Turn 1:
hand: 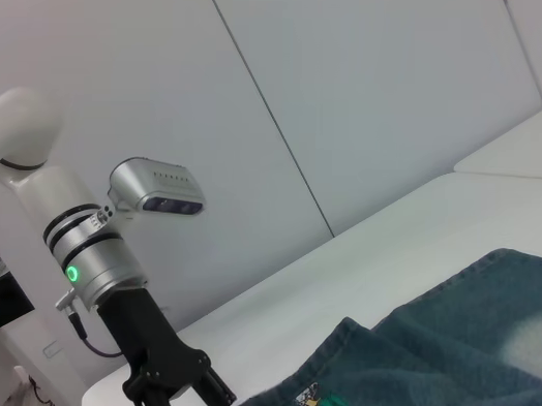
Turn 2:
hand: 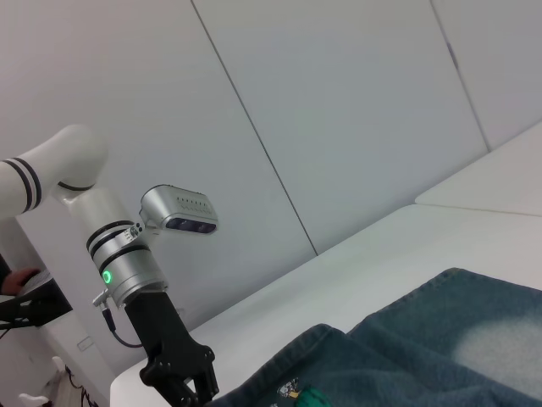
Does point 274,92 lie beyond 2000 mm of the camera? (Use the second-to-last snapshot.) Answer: No
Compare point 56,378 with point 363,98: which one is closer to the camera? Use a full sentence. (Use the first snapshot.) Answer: Looking at point 56,378 and point 363,98, the camera sits closer to point 363,98.
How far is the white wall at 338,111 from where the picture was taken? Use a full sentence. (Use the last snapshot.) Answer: The camera is separated from the white wall at 338,111 by 884 mm.
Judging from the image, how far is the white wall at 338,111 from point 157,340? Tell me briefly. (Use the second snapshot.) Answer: Straight-line distance, the white wall at 338,111 to point 157,340: 526 mm.
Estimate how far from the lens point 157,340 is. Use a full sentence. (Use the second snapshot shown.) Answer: The camera depth at point 157,340 is 513 mm.
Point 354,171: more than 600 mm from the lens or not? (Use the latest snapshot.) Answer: Yes
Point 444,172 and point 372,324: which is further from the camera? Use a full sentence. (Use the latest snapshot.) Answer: Of the pair point 444,172 and point 372,324, the one farther out is point 444,172.
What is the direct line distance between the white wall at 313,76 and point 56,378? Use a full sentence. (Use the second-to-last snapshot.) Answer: A straight line from the white wall at 313,76 to point 56,378 would be 1025 mm long.
